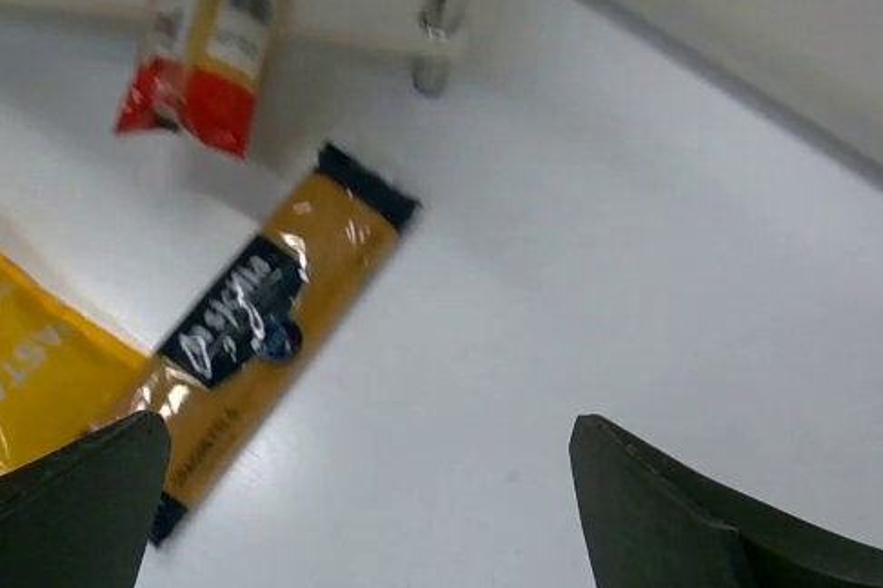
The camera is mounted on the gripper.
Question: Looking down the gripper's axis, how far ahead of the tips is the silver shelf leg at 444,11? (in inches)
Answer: 14.4 inches

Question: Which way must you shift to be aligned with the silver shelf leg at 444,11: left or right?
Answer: right

